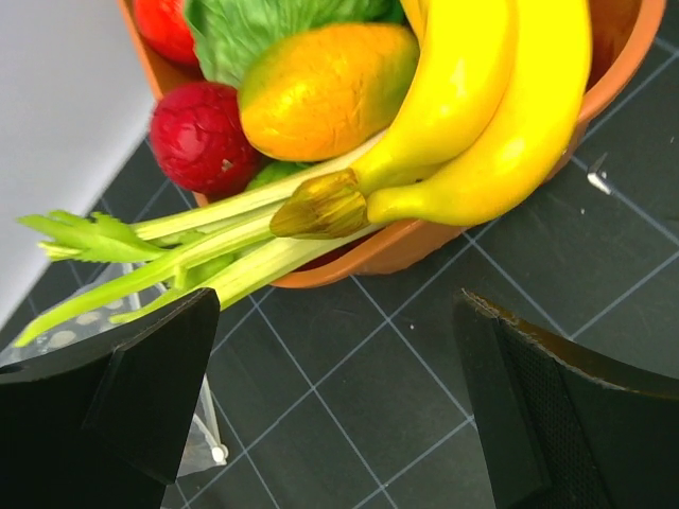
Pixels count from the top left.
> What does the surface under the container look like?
Dark, with a grid of pale lines
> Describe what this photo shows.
A terracotta-coloured container filled with produce, including bananas, celery, a mango-like fruit and leafy greens, sits on a dark surface marked with a grid of pale lines. Two dark gripper fingers reach in from the lower corners. A clear plastic bag or packet lies at the left, near a pale grey area.
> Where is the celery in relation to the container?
The celery is lying partly in the container, with its leafy end sticking out over the rim.
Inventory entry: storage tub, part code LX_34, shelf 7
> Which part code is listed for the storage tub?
LX_34
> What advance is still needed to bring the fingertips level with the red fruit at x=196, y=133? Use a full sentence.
In the pointing direction, the distance still to close between the jaws and the red fruit at x=196, y=133 is 114 mm.
